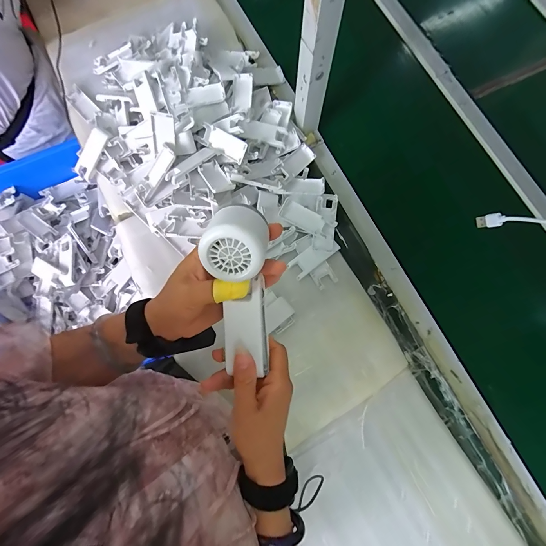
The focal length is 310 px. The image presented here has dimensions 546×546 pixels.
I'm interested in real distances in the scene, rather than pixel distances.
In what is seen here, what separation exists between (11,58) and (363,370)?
0.944 m

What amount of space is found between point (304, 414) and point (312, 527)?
168 mm

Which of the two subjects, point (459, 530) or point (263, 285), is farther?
point (459, 530)

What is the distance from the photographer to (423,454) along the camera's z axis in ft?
1.687

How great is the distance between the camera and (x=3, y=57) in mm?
640

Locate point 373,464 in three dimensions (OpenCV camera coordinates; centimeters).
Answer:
(16.8, 31.9, 51.6)

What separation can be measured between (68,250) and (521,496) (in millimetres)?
966

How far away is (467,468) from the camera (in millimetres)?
504

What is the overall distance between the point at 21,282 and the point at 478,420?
96.8 centimetres

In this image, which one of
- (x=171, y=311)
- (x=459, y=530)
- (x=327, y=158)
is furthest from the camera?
(x=327, y=158)

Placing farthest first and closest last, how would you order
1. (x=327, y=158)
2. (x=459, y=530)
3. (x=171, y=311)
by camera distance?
(x=327, y=158)
(x=459, y=530)
(x=171, y=311)

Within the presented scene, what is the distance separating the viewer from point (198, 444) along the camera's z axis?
30.0 cm

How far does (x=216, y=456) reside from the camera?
0.302m

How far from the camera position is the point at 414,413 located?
0.525 m

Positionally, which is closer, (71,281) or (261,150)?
(261,150)

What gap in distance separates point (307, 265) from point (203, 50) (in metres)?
0.512

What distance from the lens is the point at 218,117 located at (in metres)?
0.600

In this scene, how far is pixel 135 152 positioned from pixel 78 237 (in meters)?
0.261

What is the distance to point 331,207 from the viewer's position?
1.918ft

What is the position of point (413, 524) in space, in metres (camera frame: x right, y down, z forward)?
(0.223, 0.398, 0.489)

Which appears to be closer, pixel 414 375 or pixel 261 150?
pixel 414 375

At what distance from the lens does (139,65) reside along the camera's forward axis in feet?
2.079

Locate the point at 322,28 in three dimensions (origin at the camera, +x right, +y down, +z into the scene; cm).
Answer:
(7.1, -34.9, 44.1)
